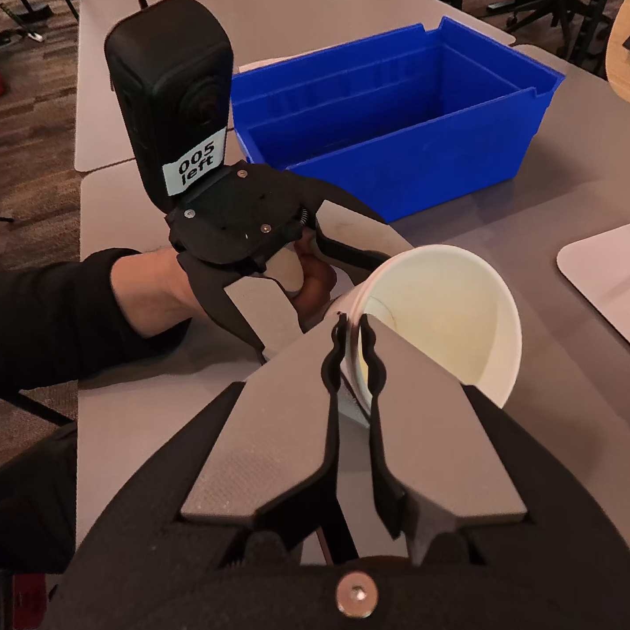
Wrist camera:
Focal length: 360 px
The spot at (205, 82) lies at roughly 15.7 centimeters from the camera.
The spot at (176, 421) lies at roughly 29.9 centimeters from the camera.
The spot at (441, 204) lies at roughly 40.9 centimeters from the camera.
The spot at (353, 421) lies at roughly 26.8 centimeters from the camera.
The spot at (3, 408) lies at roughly 130.2 centimeters from the camera.
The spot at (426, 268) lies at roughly 15.9 centimeters from the camera.
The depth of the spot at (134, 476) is 7.2 centimeters.
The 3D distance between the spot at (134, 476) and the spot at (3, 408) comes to 161.0 centimeters.
